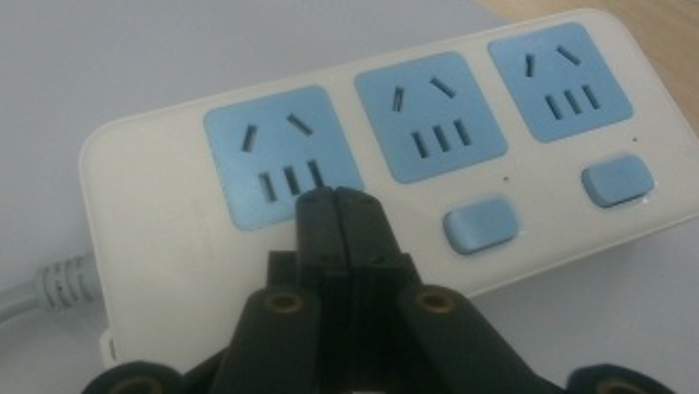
How wide should I open the fingers to get around the light-blue button at column 479, row 223? Report lengths in centimetres. Digits only.
Answer:
1.1
